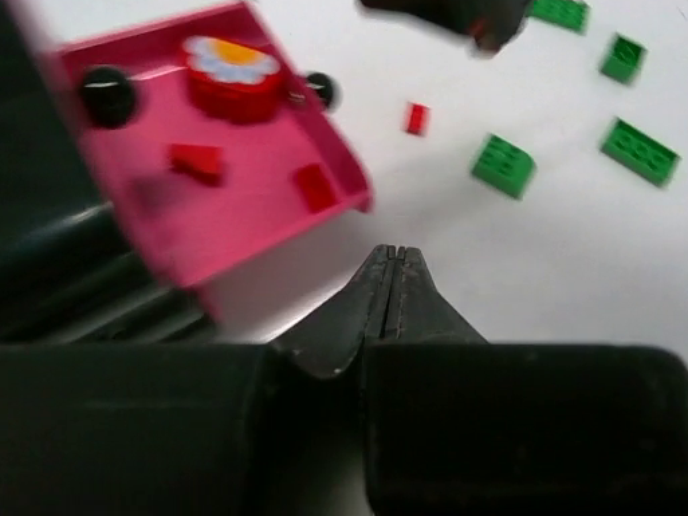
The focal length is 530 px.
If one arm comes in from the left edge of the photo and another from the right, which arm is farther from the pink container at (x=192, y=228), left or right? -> right
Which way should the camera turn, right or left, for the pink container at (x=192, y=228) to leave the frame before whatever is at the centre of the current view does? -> right
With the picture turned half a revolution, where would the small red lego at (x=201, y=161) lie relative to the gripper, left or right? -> right
